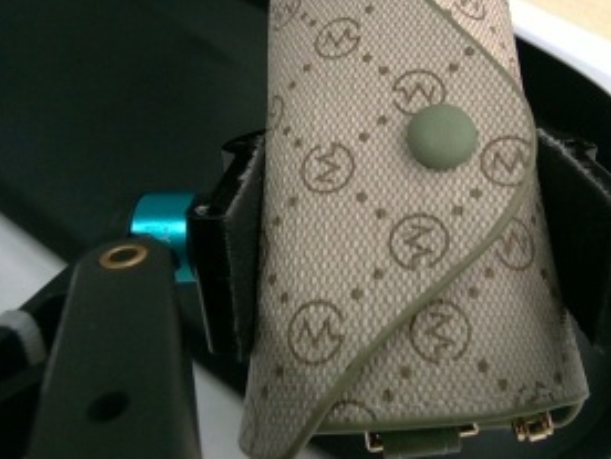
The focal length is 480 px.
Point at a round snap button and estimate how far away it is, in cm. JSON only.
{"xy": [441, 129], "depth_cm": 8.0}
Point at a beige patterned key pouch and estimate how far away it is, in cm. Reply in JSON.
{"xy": [415, 340], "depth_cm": 7.6}
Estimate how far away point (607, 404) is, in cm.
12.8
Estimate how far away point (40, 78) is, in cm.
18.2
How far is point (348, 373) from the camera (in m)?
0.072
